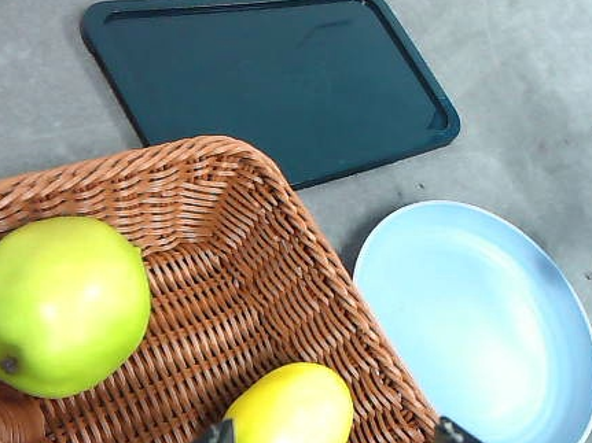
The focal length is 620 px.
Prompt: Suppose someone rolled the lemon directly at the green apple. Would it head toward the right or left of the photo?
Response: left

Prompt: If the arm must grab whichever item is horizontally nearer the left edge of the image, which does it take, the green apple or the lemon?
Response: the green apple

